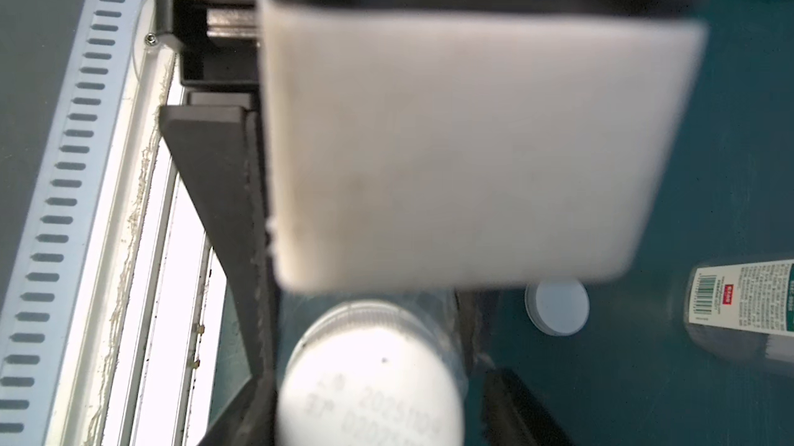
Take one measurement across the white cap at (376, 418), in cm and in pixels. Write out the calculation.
Actual size ≈ 3.8 cm
Edge pixels: (276, 418), (463, 418)
Size in the image = 463 - 276 = 187 px
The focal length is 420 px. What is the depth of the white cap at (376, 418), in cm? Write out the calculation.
Distance = focal length × actual size / size in the image = 420 × 3.8 / 187 = 8.5 cm
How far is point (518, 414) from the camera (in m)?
0.079
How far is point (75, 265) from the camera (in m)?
0.265
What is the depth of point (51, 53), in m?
0.300
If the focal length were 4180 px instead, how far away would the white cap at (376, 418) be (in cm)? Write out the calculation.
Distance = focal length × actual size / size in the image = 4180 × 3.8 / 187 = 84.9 cm
